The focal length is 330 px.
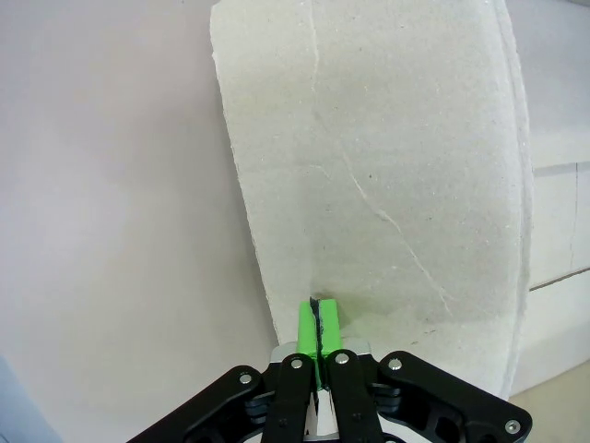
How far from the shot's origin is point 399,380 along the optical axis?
90 millimetres

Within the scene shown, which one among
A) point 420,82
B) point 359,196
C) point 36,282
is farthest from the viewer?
point 36,282

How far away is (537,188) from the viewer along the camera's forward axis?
191mm

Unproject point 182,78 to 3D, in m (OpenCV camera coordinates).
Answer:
(-0.068, -0.090, 0.186)

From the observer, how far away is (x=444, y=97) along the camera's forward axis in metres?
0.113

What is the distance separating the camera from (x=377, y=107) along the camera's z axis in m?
0.122

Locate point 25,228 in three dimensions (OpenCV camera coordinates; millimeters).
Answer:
(-230, 3, 222)

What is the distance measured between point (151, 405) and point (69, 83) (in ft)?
0.940

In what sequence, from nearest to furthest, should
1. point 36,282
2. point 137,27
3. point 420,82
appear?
1. point 420,82
2. point 137,27
3. point 36,282

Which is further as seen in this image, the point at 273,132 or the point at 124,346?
the point at 124,346

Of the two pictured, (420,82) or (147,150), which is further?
(147,150)

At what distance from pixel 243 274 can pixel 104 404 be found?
0.760ft

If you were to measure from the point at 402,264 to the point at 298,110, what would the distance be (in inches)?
3.09

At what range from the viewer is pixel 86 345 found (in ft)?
0.825

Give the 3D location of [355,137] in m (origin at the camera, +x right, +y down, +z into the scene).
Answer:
(0.025, -0.035, 0.128)

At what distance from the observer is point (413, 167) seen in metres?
0.126

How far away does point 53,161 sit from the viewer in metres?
0.204

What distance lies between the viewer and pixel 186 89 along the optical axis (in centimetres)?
18.8

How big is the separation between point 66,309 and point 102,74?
0.199m

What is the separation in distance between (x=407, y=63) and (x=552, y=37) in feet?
0.539

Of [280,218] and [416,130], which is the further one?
[280,218]

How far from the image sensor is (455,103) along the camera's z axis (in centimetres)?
11.3

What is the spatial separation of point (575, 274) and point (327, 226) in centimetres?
23.8
